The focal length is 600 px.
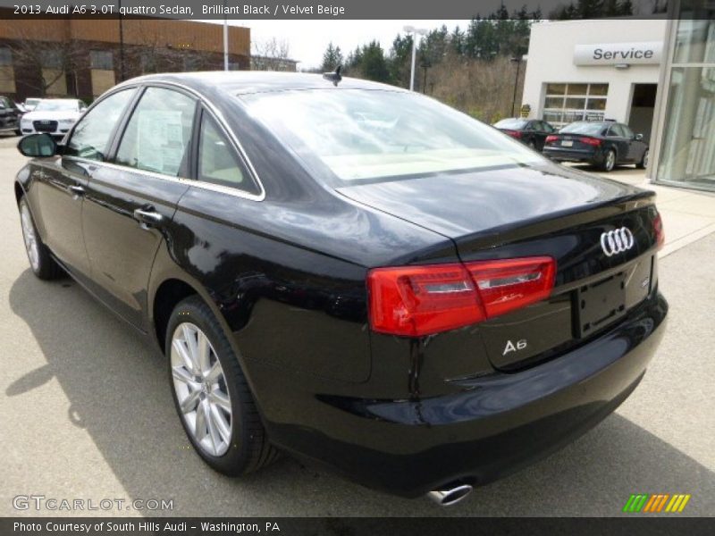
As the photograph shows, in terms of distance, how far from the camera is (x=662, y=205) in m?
9.44

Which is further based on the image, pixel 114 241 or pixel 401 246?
pixel 114 241

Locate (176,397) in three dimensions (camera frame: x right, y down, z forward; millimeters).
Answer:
(-823, 587, 2713)

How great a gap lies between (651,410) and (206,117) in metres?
2.60

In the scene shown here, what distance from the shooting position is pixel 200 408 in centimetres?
252

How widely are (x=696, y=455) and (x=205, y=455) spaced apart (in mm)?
2177

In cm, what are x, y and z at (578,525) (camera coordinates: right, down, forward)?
(83, 97, 225)

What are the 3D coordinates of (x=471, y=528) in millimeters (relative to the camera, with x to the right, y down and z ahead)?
(426, 974, 2230)

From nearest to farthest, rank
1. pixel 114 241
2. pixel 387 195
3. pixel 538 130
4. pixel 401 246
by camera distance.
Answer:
1. pixel 401 246
2. pixel 387 195
3. pixel 114 241
4. pixel 538 130

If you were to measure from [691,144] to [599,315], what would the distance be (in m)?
12.3

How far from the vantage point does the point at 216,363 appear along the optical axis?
7.64ft

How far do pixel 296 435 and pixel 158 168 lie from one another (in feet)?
5.11

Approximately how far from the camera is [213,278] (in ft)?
7.25

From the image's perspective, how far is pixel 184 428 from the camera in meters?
2.69

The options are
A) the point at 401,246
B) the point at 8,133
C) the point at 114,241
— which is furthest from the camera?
the point at 8,133

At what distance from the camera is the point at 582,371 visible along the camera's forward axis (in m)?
1.96

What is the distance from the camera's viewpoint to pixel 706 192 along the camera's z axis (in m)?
11.4

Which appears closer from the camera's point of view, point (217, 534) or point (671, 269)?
point (217, 534)

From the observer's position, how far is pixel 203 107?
2.63 meters

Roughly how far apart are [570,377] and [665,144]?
39.9ft

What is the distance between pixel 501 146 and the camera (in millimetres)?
2930

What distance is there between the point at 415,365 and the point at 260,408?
69 centimetres

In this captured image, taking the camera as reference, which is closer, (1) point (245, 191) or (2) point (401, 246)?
(2) point (401, 246)
